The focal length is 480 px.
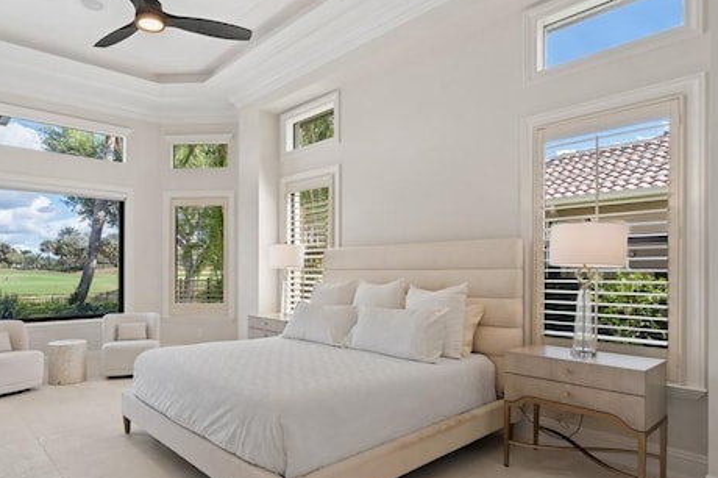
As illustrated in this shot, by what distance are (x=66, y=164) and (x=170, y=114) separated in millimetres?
1603

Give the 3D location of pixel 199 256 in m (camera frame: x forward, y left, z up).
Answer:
(6.81, 2.35, -0.27)

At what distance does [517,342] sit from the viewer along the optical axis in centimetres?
363

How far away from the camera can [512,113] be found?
3970 millimetres

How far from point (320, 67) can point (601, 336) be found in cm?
367

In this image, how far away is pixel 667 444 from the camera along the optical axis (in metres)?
3.09

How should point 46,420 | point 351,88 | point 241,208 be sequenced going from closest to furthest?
point 46,420
point 351,88
point 241,208

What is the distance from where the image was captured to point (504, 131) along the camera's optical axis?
4.01 meters

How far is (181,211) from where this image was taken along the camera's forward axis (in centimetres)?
682

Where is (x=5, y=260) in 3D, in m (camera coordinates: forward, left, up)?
(5.53, 4.40, -0.26)

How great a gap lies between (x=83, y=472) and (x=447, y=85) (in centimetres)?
410

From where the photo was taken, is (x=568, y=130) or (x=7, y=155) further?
(x=7, y=155)

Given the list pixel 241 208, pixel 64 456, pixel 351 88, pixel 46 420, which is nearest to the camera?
pixel 64 456

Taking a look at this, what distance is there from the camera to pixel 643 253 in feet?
10.9

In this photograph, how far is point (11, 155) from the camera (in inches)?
216

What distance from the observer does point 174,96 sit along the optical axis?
6467 millimetres

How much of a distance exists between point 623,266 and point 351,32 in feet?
10.4

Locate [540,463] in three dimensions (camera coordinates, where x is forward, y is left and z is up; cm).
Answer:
(323, -119, -149)

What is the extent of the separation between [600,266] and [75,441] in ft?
12.4

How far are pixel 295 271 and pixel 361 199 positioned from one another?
1.41m

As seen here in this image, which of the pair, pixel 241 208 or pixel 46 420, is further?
pixel 241 208

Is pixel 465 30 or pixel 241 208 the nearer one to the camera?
pixel 465 30

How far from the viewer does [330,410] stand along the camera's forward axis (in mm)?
2307
